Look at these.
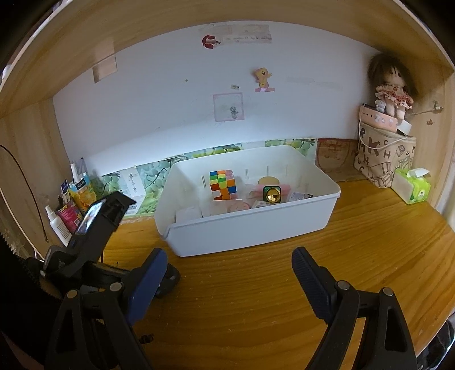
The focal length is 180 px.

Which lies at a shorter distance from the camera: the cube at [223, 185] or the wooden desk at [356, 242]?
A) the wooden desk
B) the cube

A)

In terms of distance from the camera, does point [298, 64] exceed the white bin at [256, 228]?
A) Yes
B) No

A)

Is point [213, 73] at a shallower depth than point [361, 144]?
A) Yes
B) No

A)

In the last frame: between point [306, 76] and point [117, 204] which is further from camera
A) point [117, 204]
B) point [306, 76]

B)

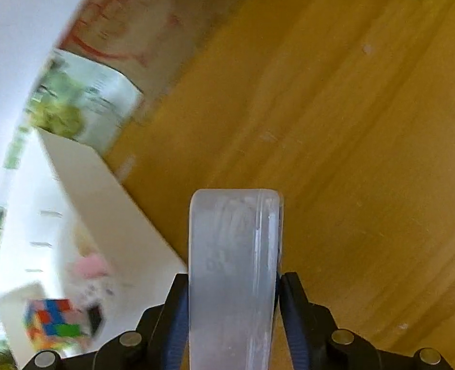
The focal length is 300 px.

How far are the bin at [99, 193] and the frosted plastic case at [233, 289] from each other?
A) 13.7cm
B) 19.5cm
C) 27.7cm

B)

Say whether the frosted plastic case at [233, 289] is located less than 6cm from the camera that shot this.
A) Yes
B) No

B)

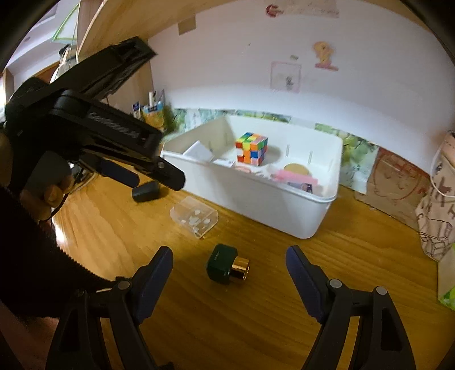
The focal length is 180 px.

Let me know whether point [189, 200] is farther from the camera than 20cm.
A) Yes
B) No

A)

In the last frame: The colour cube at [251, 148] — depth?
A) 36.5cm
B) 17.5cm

A)

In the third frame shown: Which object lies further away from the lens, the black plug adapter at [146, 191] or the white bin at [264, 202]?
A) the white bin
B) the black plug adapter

B)

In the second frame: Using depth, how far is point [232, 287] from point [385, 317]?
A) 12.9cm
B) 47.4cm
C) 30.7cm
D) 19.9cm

A)

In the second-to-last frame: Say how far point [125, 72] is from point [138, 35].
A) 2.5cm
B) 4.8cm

B)

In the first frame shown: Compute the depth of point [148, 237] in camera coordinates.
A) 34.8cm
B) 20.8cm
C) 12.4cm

A)

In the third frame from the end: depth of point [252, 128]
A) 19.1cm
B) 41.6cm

B)

